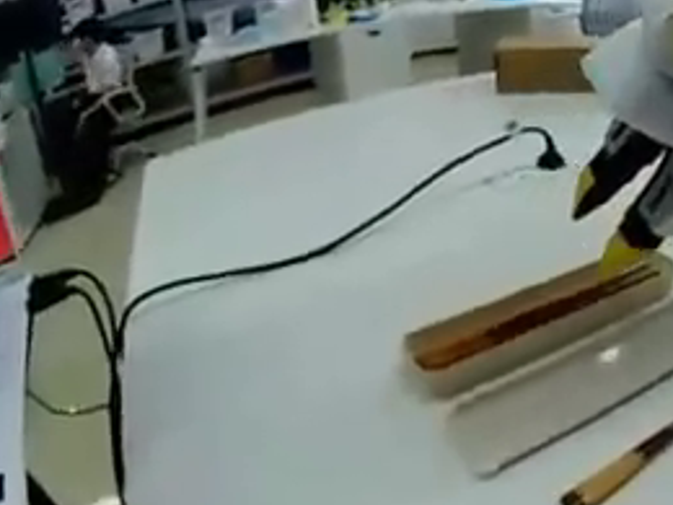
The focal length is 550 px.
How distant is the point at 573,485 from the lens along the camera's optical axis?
0.258 m

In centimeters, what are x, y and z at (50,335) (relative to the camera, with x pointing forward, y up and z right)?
(211.3, -30.9, -125.7)

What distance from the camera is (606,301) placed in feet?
1.185

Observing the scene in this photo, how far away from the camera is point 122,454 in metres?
0.380

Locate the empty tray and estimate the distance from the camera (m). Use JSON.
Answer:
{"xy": [594, 381], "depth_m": 0.318}

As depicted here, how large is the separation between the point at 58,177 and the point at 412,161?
3.550 m

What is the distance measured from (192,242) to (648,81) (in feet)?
1.826

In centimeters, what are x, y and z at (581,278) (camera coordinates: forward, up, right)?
(38.7, -1.9, 18.5)

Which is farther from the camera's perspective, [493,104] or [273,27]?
[273,27]

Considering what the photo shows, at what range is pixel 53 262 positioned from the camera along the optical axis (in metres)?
2.684

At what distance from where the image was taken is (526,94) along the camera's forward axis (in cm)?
94.1

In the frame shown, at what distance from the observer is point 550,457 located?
11.00 inches

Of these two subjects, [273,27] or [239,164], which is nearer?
[239,164]

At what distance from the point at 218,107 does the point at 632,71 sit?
416.5cm

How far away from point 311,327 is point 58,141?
379.4 centimetres

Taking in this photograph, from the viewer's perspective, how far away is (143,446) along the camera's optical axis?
380 millimetres

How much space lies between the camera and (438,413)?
13.20 inches

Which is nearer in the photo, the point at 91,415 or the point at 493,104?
the point at 493,104

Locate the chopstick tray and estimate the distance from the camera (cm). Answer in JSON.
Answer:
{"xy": [537, 317], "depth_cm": 36.7}

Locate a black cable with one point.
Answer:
[330,249]
